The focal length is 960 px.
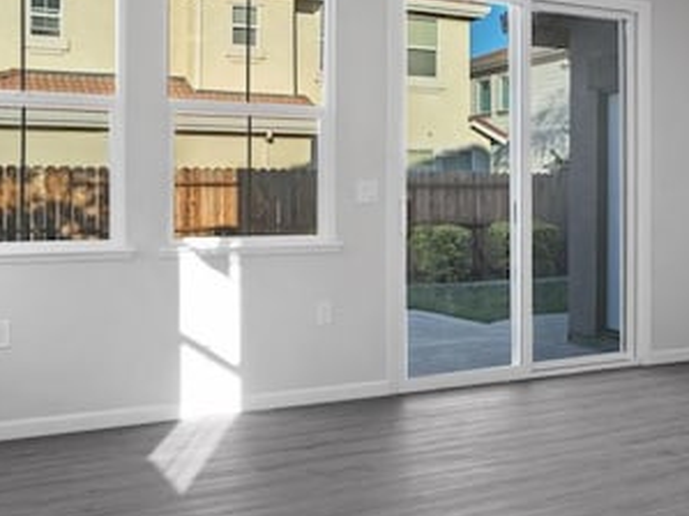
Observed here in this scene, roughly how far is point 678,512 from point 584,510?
33 cm

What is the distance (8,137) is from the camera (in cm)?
474

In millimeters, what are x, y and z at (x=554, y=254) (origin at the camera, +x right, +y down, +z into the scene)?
(1339, -19, 6029)

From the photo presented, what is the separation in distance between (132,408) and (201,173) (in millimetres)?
1209

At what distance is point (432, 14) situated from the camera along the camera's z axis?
5610 mm

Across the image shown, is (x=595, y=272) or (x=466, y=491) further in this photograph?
(x=595, y=272)

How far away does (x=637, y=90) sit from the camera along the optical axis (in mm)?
6158

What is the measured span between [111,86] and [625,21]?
3.34 metres

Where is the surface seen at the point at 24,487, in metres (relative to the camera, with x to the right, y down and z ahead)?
(-1.21, 0.87, 3.99)

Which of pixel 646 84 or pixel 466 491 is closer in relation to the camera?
pixel 466 491

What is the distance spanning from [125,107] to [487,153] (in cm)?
216

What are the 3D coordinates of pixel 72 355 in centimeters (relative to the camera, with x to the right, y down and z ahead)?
(-126, 45, 483)

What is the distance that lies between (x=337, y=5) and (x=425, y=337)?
200cm

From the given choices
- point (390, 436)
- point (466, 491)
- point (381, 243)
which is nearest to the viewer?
point (466, 491)

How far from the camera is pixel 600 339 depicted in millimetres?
6248

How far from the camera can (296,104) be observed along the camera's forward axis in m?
5.23

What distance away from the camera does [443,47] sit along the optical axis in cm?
565

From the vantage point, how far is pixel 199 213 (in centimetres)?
510

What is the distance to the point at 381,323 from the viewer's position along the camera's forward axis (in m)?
5.44

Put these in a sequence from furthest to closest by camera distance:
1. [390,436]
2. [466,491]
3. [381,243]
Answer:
1. [381,243]
2. [390,436]
3. [466,491]

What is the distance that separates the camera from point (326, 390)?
17.4ft

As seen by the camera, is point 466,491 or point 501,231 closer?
point 466,491

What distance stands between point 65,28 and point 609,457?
3.24 m
